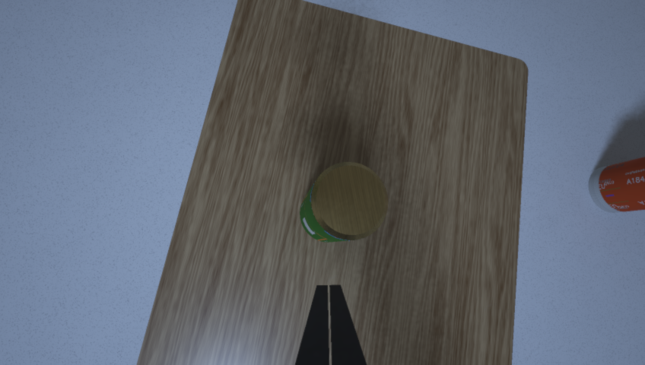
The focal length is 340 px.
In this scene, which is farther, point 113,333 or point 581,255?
point 581,255

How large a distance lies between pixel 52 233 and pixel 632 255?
70.1 centimetres

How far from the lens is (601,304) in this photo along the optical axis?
0.427 meters

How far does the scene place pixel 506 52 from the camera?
0.479 metres

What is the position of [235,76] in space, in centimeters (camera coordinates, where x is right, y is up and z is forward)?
(-10.6, 13.0, 41.0)

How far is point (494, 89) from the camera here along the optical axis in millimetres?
462

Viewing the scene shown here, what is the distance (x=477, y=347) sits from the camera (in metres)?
0.391

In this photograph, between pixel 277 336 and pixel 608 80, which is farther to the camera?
pixel 608 80

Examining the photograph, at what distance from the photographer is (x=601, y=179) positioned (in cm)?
44.0

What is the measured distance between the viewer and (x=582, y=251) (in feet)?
1.433

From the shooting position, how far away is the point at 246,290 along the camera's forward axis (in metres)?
0.366

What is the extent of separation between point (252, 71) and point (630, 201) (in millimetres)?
491

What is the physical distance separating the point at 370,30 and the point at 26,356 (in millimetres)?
529

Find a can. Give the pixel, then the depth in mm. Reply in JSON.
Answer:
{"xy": [344, 204], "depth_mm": 275}

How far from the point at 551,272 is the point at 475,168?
161mm

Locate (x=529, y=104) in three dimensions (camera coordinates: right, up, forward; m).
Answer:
(0.287, 0.109, 0.467)

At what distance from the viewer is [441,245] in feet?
1.340
